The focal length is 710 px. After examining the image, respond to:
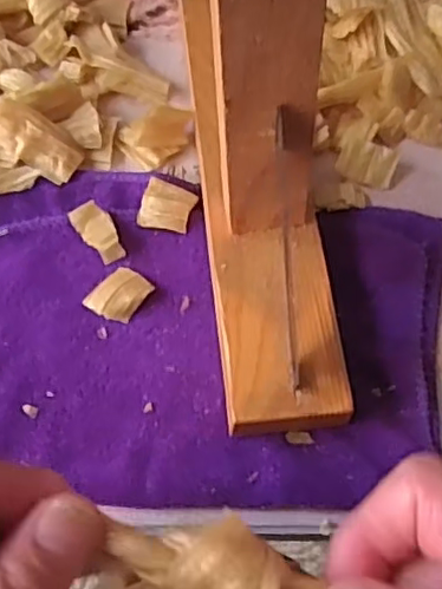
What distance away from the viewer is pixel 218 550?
0.181 metres

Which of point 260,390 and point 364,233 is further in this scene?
point 364,233

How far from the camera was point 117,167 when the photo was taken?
1.139ft

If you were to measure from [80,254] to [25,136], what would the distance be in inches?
2.62

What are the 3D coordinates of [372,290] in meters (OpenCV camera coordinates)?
(0.065, -0.001, 0.309)

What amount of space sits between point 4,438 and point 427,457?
6.39 inches

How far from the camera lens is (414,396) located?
0.286 metres

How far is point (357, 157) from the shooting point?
338 millimetres

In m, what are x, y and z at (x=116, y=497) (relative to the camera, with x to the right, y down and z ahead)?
(-0.040, 0.077, 0.268)

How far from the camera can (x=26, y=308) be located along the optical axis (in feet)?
0.998

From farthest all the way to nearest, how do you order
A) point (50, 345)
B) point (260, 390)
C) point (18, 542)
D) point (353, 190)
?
point (353, 190)
point (50, 345)
point (260, 390)
point (18, 542)

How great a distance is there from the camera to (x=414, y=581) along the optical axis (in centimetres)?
19.6

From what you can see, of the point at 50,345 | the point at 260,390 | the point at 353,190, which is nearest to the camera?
the point at 260,390

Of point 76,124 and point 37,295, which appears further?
point 76,124

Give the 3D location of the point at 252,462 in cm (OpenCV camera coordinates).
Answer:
(1.2, 6.4, 27.3)

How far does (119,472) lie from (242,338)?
0.230 ft

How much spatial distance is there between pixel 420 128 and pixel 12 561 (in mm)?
272

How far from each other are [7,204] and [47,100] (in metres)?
0.056

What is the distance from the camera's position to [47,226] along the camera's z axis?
1.064ft

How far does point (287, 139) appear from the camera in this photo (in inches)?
9.87

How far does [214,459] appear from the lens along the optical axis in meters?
0.275

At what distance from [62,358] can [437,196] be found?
7.41 inches
